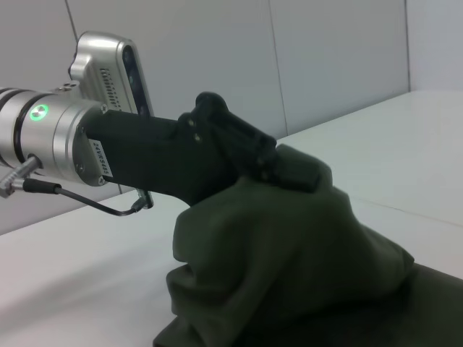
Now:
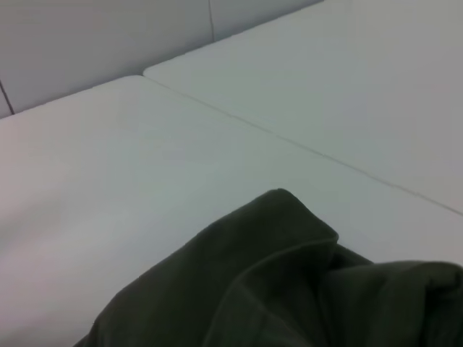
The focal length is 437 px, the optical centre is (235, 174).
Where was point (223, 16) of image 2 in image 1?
[296, 114]
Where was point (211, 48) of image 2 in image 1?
[286, 140]
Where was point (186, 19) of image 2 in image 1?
[264, 117]
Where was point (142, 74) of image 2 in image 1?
hidden
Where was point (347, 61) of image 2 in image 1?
[415, 142]
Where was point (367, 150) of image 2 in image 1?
[445, 204]
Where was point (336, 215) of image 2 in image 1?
[423, 251]
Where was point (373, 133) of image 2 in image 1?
[449, 191]
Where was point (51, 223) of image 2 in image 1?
[163, 266]
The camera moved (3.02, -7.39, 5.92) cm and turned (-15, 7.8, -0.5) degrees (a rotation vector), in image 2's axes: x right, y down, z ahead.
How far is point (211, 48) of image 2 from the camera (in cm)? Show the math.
Match in image 1: (286, 140)
Lens distortion: small
Without the rotation = (286, 140) rotated by (15, -7.8, 0.5) degrees = (228, 20)
Parallax in y = 20 - 48 = -28 px
Pixels from centre = 20 - 174 = -154 px
Depth = (focal length × move down - pixels from centre × move ahead) / parallax = (437 × (-7.39) - (-154) × 5.92) / (-28) = (-3229.43 - (-911.68)) / (-28) = -2317.75 / (-28) = 82.8 cm
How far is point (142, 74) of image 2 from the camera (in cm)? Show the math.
Match in image 1: hidden, so can't triangulate
Depth ≈ 78.9 cm
